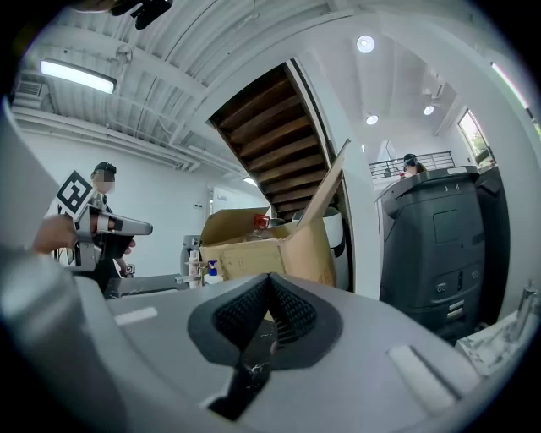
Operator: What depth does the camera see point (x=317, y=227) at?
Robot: Around 0.55 m
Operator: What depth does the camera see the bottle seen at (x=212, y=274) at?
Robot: Around 0.42 m
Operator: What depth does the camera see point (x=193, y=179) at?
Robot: Around 2.50 m
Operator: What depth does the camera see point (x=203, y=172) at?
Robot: Around 2.69 m
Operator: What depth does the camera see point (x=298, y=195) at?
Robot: Around 2.25 m
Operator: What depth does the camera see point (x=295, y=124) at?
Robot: Around 1.39 m
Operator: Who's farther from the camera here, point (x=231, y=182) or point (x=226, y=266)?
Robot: Point (x=231, y=182)
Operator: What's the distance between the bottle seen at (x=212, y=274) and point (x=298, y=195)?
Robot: Around 2.04 m
